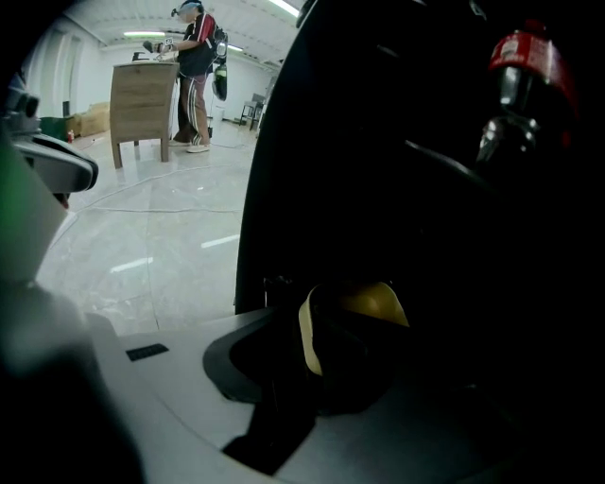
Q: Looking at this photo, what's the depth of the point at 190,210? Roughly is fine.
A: About 57 cm.
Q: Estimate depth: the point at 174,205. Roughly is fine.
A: About 55 cm.
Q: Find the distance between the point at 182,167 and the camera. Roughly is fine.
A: About 81 cm.
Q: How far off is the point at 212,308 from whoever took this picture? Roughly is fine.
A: About 35 cm.
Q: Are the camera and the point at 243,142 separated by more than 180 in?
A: No.
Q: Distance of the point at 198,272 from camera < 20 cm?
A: No.
